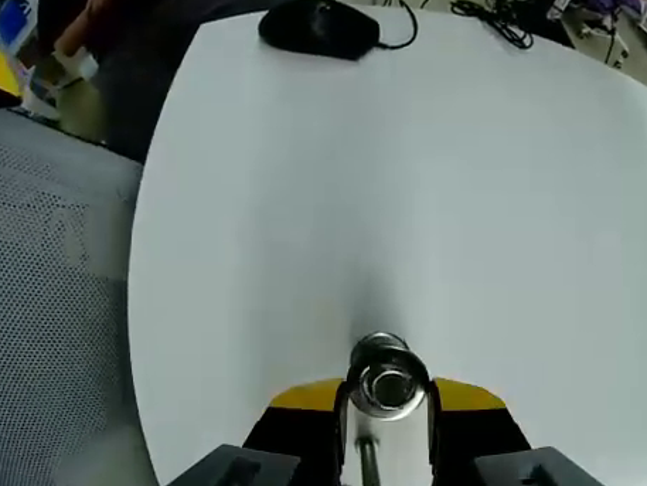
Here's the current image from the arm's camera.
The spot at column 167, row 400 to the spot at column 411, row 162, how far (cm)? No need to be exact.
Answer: 25
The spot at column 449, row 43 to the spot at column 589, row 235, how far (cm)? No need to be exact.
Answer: 22
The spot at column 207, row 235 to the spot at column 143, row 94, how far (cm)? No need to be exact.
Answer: 43
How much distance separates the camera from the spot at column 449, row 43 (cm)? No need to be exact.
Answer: 22
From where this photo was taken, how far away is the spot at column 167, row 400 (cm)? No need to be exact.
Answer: 18
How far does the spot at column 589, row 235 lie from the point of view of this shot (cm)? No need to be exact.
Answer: 17
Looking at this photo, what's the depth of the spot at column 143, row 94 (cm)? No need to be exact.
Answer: 43
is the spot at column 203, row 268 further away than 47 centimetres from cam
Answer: nope
